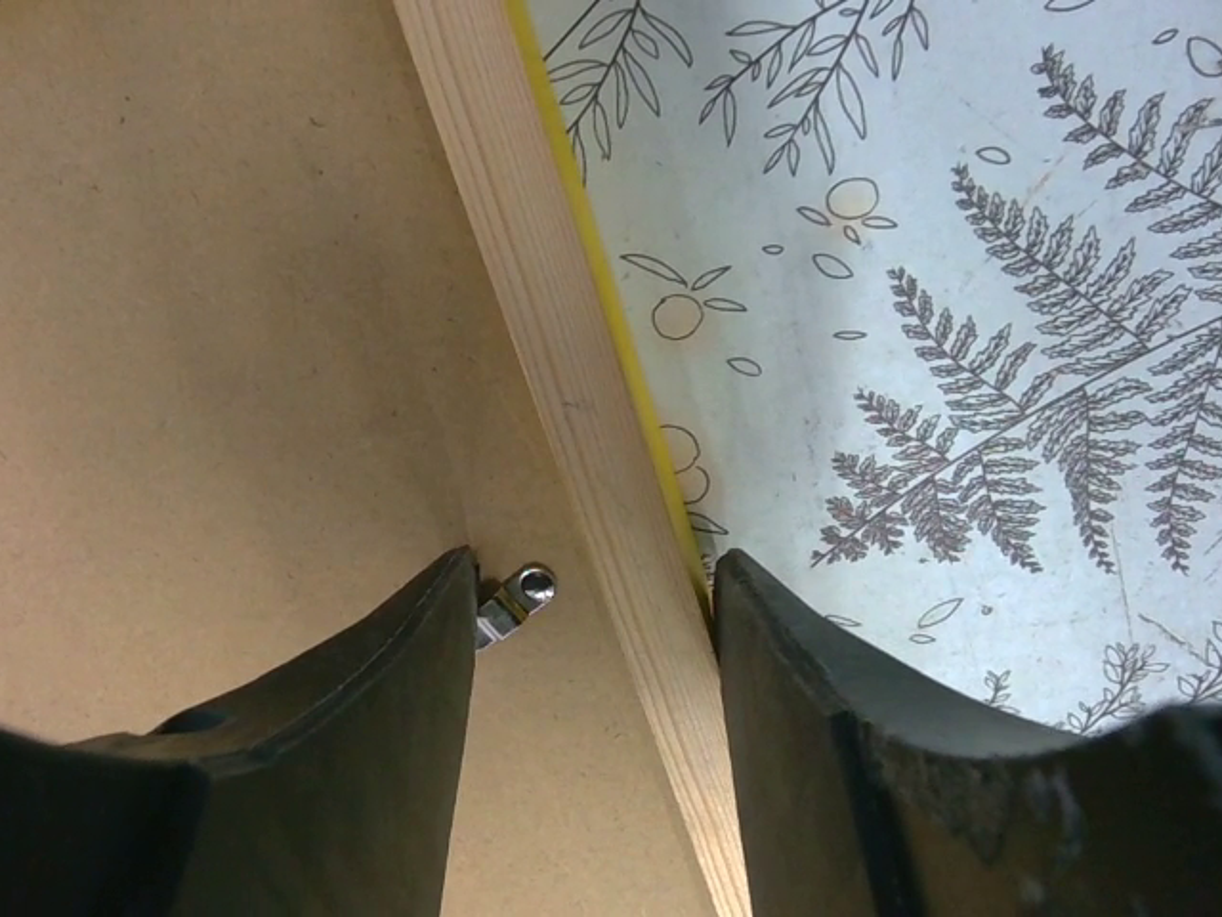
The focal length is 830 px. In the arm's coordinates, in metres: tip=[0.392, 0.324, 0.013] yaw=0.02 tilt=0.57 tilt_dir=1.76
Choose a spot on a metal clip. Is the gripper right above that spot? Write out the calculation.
Metal clip: at (527, 591)
Where the gripper would land: (595, 569)
Gap right in the picture ≈ -0.013 m
Gap up in the picture ≈ -0.006 m
Picture right, in the arm's axes = (cos(yaw), sin(yaw)) = (cos(0.02), sin(0.02)) = (1.000, 0.020)
Picture up, in the arm's axes = (-sin(yaw), cos(yaw)) = (-0.020, 1.000)
Move = gap right * picture right + gap up * picture up = -0.013 * (1.000, 0.020) + (-0.006) * (-0.020, 1.000) = (-0.013, -0.006) m
Target = tip + move = (0.392, 0.324) + (-0.013, -0.006) = (0.379, 0.318) m
Distance to move = sqrt((-0.013)^2 + (-0.006)^2) = 0.014 m
Lined up (within 0.02 m)? 0.014 < 0.02, so yes
